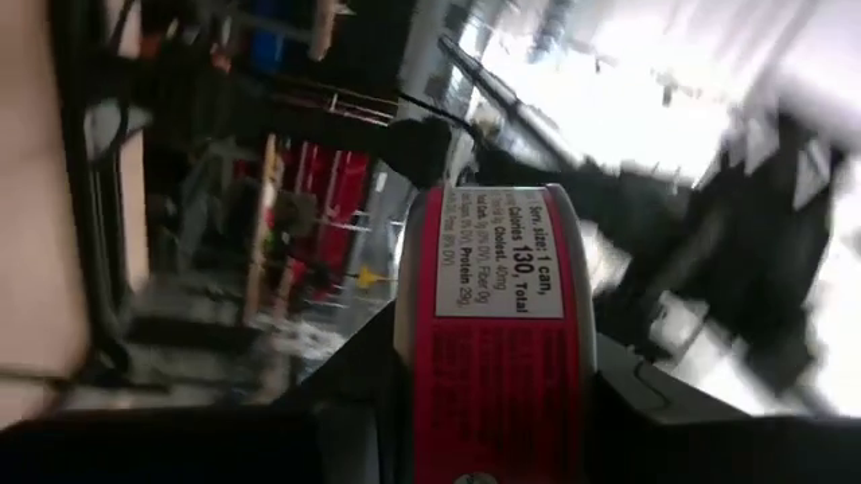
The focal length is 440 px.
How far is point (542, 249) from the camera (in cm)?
8.3
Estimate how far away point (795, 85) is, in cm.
250.5
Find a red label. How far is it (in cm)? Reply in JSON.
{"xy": [498, 387], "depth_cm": 7.2}
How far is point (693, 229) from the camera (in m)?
0.24
